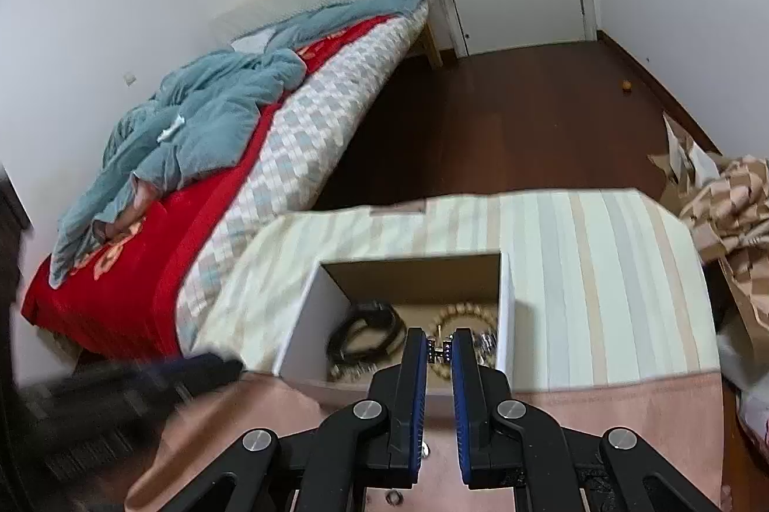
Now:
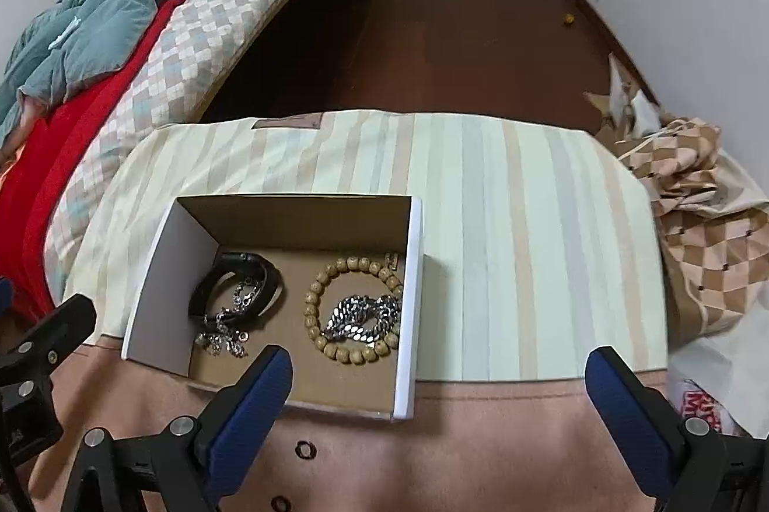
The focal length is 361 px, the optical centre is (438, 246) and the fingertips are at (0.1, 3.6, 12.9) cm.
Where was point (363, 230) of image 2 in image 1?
[465, 282]
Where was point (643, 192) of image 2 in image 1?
[685, 231]
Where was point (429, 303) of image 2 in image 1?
[520, 334]
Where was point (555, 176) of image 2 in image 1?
[613, 230]
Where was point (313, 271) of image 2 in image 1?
[429, 316]
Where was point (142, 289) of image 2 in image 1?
[291, 332]
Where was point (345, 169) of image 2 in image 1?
[449, 242]
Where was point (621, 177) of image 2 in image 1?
[665, 222]
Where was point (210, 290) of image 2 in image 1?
[346, 333]
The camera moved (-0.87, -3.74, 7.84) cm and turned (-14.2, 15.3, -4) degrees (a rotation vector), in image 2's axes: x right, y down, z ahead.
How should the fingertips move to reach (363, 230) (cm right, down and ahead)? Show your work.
In image 1: (465, 282)
Lens distortion: small
Without the rotation = (465, 282) rotated by (14.2, -15.3, 4) degrees = (368, 190)
Shift in y = 190 - 230 = -40 px
Pixels from centre = 190 - 246 = -56 px
Depth = (focal length × move down - pixels from centre × move ahead) / shift = (361 × (-3.74) - (-56) × 7.84) / (-40) = (-1350.14 - (-439.04)) / (-40) = -911.1 / (-40) = 22.8 cm
Right of the camera = (x - centre x) × depth / focal length = (363 - 438) × 22.8 / 361 = -4.7 cm
Down from the camera = (y - centre y) × depth / focal length = (230 - 246) × 22.8 / 361 = -1.0 cm
From the fingertips = (right, down, depth) - fingertips = (-4.7, -1.0, 22.8) - (0.1, 3.6, 12.9) = (-4.8, -4.6, 9.9) cm
Is that point where the fingertips would close? no
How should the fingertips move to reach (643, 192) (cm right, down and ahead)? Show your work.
In image 1: (685, 231)
Lens distortion: too large to triangulate
Depth ≈ 27.2 cm
Right of the camera ≈ 17.7 cm
Down from the camera ≈ -4.7 cm
From the fingertips = (right, down, depth) - fingertips = (17.7, -4.7, 27.2) - (0.1, 3.6, 12.9) = (17.6, -8.3, 14.3) cm
Is that point where the fingertips would close? no
